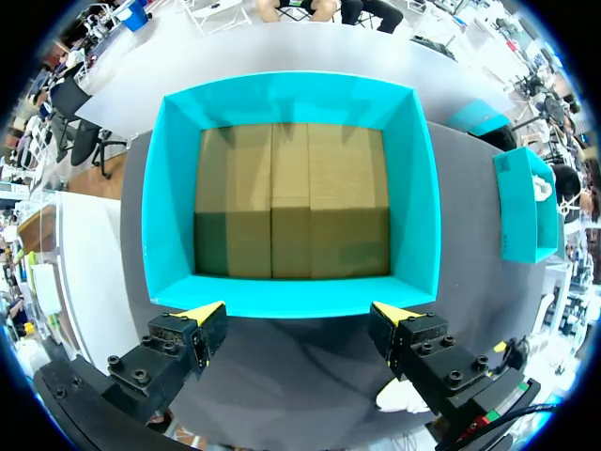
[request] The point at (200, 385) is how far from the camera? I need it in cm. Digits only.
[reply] 33.7
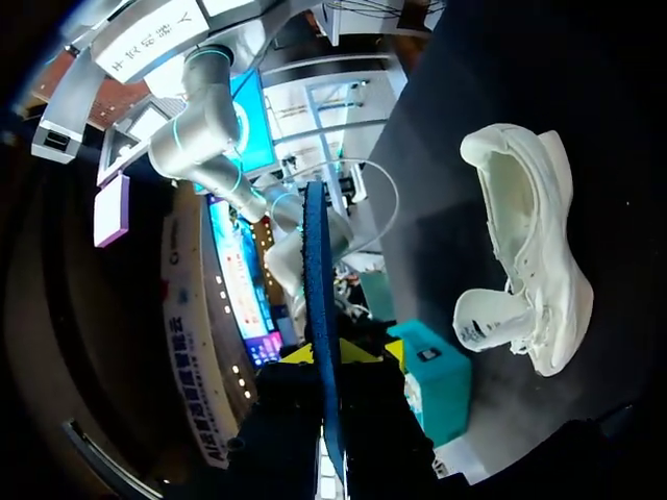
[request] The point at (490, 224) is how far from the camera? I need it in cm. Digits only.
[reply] 17.8
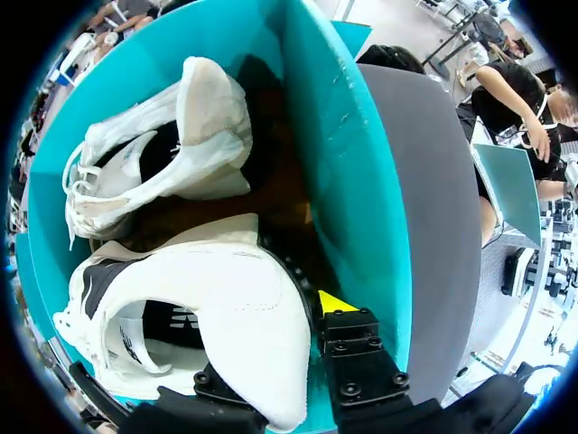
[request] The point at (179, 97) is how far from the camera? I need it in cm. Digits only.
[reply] 5.9
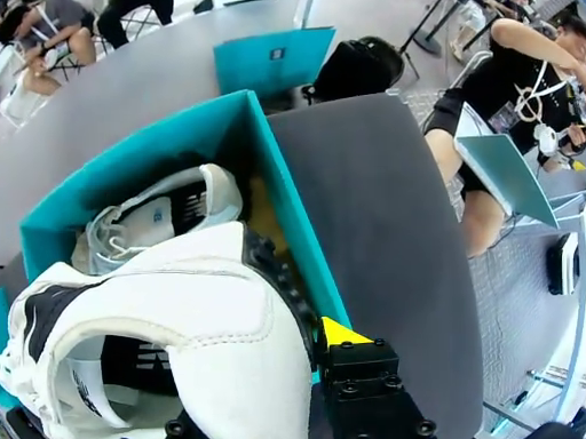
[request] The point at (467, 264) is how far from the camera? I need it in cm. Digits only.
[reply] 38.6
